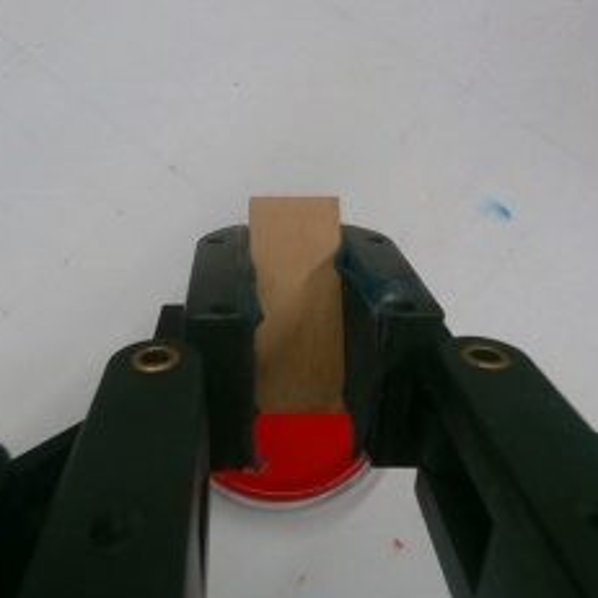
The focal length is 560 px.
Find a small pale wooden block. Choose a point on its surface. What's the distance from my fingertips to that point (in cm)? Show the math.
Where the fingertips would meet: at (286, 286), depth ≈ 10.8 cm
Small pale wooden block: at (293, 223), depth ≈ 10.2 cm
Forward = object depth − fingertip depth = 10.2 − 10.8 = -0.6 cm
Right of the fingertips ≈ 0.1 cm
Down from the fingertips ≈ -1.1 cm
Straight-line distance = √(forward² + right² + down²) = √((-0.6)² + 0.1² + (-1.1)²) = 1.3 cm
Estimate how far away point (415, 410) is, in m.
0.086
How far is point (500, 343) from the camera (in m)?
0.082
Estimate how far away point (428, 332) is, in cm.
8.3
